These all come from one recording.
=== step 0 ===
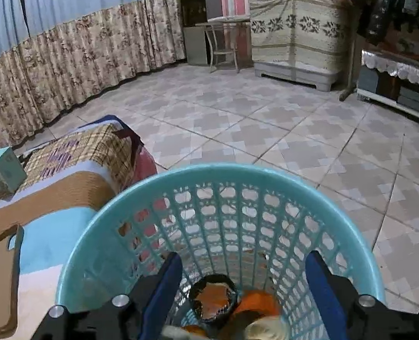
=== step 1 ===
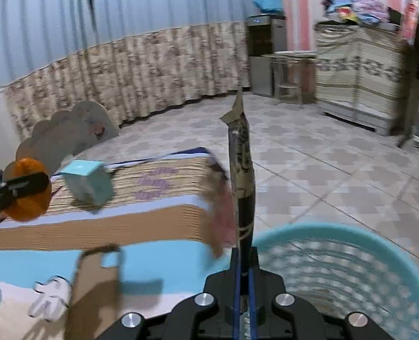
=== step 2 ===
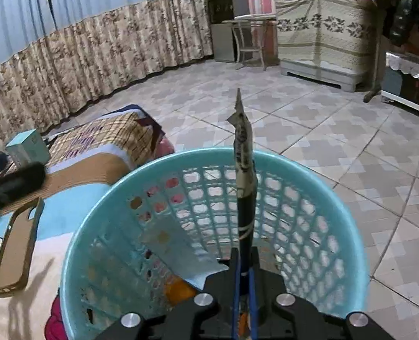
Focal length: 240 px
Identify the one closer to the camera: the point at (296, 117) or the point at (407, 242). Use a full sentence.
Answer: Between the point at (296, 117) and the point at (407, 242), the lens is nearest to the point at (407, 242).
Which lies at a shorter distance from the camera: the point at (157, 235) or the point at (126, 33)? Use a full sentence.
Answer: Looking at the point at (157, 235) and the point at (126, 33), the camera sits closer to the point at (157, 235).
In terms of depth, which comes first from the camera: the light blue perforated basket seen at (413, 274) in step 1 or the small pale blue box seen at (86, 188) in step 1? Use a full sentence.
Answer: The light blue perforated basket seen at (413, 274) in step 1 and the small pale blue box seen at (86, 188) in step 1 differ in depth, and the closer of them is the light blue perforated basket.
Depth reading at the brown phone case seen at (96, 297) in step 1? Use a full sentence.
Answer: The distance from the camera to the brown phone case seen at (96, 297) in step 1 is 9.0 in.
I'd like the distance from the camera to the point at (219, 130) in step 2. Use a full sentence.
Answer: The z-distance from the camera to the point at (219, 130) in step 2 is 52.1 in.
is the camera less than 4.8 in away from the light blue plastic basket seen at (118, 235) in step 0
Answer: No
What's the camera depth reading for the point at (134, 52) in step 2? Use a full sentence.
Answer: The point at (134, 52) in step 2 is at a depth of 92.2 in.
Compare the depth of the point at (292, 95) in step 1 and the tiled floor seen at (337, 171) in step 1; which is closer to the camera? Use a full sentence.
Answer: Comparing how far the point at (292, 95) in step 1 and the tiled floor seen at (337, 171) in step 1 are from the camera, the nearer is the tiled floor seen at (337, 171) in step 1.
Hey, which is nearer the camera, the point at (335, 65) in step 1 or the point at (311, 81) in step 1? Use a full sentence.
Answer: Looking at the point at (335, 65) in step 1 and the point at (311, 81) in step 1, what sits nearer the lens is the point at (335, 65) in step 1.
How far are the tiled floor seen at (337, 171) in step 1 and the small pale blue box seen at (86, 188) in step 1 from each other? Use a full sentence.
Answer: Measured in 3D, the distance from the tiled floor seen at (337, 171) in step 1 to the small pale blue box seen at (86, 188) in step 1 is 48.7 in.
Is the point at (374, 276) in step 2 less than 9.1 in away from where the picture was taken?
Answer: No
